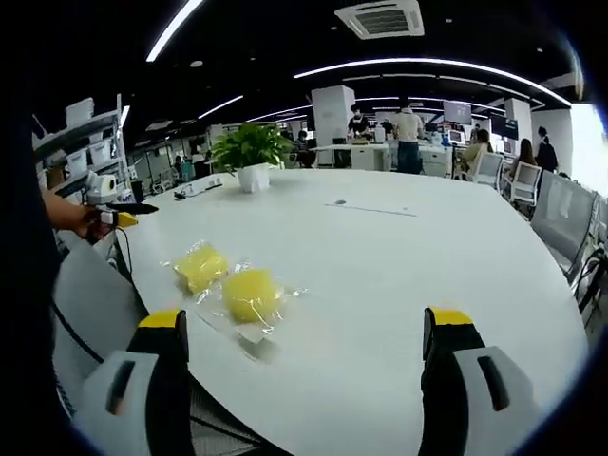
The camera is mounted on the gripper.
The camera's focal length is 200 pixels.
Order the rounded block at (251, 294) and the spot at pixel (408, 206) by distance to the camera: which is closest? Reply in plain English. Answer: That would be the rounded block at (251, 294).
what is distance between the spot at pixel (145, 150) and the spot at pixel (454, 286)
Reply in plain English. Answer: That's roughly 296.5 in.
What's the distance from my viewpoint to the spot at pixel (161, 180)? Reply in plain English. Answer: The camera is 198.0 in from the spot at pixel (161, 180).
